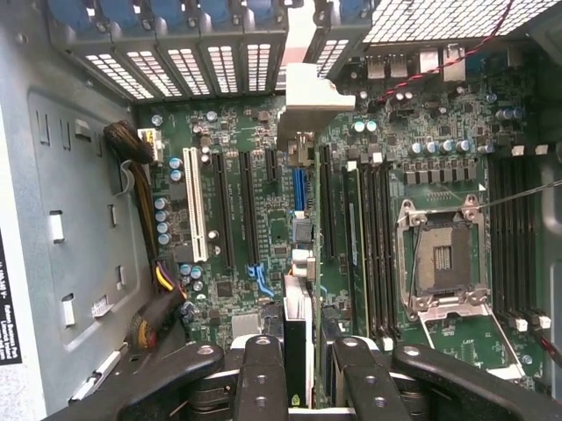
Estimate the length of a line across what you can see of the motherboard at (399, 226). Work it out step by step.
Real span ≈ 31.4 cm
Opposite edges: (158, 230), (537, 224)
Apparent span = √((537 − 158)² + (230 − 224)²) = 379 px
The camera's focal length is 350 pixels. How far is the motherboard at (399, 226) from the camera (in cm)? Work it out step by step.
Depth = focal length × real span / apparent span = 350 × 31.4 / 379 = 29.0 cm
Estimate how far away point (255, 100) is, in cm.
27.0
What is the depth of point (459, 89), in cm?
27.1
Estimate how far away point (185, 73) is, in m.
0.207
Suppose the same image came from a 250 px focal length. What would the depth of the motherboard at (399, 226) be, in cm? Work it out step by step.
Depth = focal length × real span / apparent span = 250 × 31.4 / 379 = 20.7 cm
